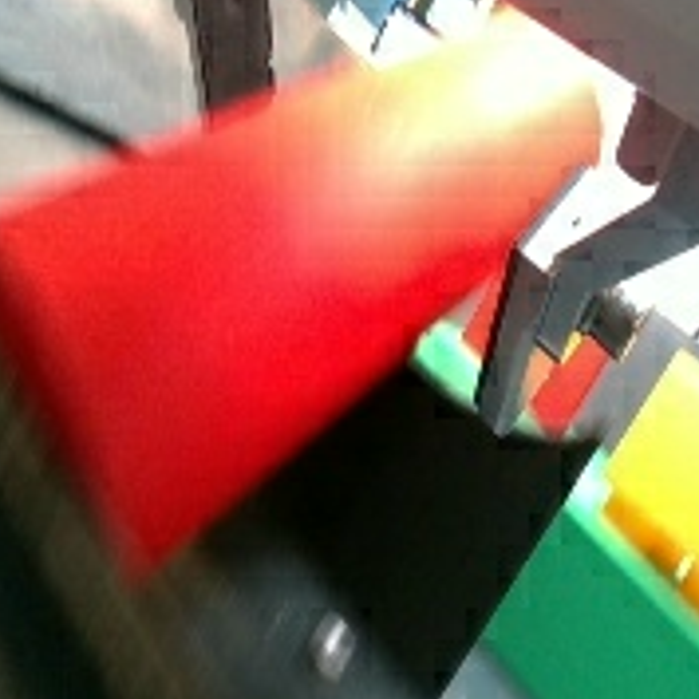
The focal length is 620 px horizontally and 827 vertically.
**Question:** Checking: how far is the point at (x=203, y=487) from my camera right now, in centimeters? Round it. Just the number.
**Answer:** 9

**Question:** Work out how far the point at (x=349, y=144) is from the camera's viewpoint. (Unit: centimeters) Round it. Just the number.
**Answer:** 11

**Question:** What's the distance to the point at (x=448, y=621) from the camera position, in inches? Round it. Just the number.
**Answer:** 6

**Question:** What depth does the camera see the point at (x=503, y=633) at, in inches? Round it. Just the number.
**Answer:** 8

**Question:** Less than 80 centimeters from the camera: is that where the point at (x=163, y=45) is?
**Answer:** Yes

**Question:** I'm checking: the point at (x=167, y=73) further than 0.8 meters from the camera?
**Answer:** No

